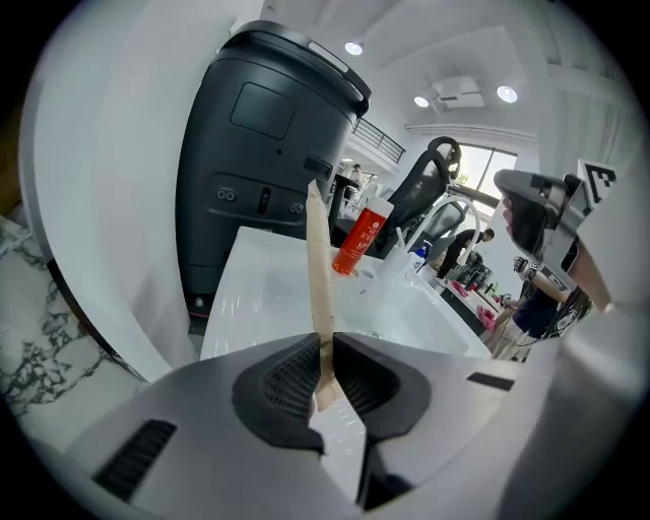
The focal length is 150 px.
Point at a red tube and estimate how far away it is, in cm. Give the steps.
Position in the image: (358, 239)
Edge pixels: (339, 273), (383, 199)
Apparent span = √((383 - 339)² + (273 - 199)²) = 86 px
Actual span ≈ 21.0 cm
Depth = focal length · actual span / apparent span = 150 · 21.0 / 86 = 36.6 cm
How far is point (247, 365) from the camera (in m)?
0.063
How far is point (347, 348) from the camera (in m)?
0.090
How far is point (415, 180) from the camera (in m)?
0.558
